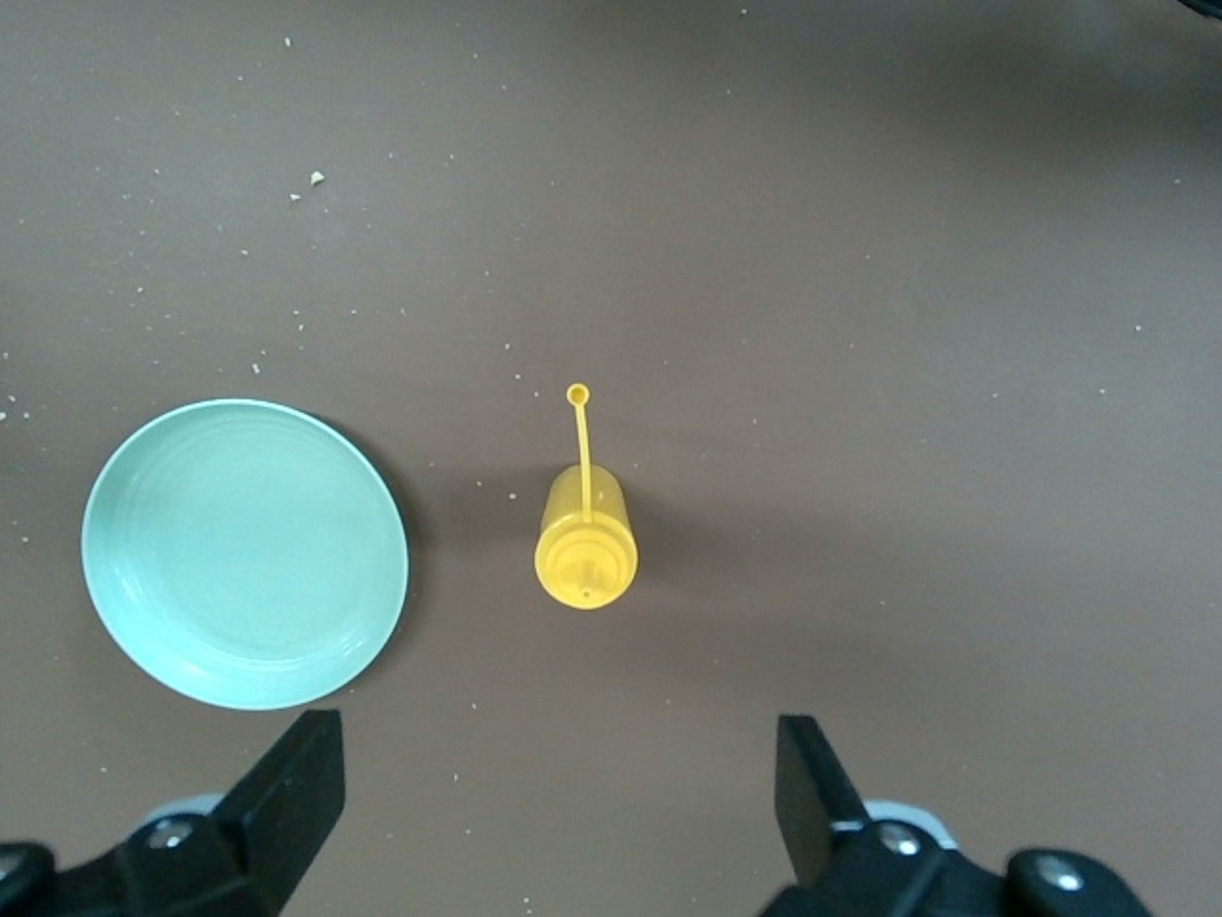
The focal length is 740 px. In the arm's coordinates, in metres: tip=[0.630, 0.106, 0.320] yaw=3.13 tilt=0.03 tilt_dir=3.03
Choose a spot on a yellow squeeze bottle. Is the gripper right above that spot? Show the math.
Yellow squeeze bottle: at (587, 549)
Spot straight below the gripper: (576, 548)
Offset right in the image ≈ 0.005 m
Offset up in the image ≈ 0.000 m
Image right, in the arm's axes = (cos(yaw), sin(yaw)) = (cos(3.13), sin(3.13)) = (-1.000, 0.012)
Image up, in the arm's axes = (-sin(yaw), cos(yaw)) = (-0.012, -1.000)
Move = offset right × image right + offset up × image up = 0.005 × (-1.000, 0.012) + 0.000 × (-0.012, -1.000) = (-0.005, 0.000) m
Goal = tip + move = (0.630, 0.106) + (-0.005, 0.000) = (0.625, 0.106) m
Distance to move = √((-0.005)² + 0.000²) = 0.005 m
Lined up (within 0.02 m)? 0.005 < 0.02, so yes
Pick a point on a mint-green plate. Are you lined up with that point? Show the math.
Mint-green plate: at (243, 543)
Spot straight below the gripper: (576, 548)
Offset right in the image ≈ -0.216 m
Offset up in the image ≈ -0.028 m
Image right, in the arm's axes = (cos(yaw), sin(yaw)) = (cos(3.13), sin(3.13)) = (-1.000, 0.012)
Image up, in the arm's axes = (-sin(yaw), cos(yaw)) = (-0.012, -1.000)
Move = offset right × image right + offset up × image up = -0.216 × (-1.000, 0.012) + (-0.028) × (-0.012, -1.000) = (0.216, 0.025) m
Goal = tip + move = (0.630, 0.106) + (0.216, 0.025) = (0.846, 0.131) m
Distance to move = √(0.216² + 0.025²) = 0.217 m
Lined up (within 0.02 m)? 0.217 ≥ 0.02, so no
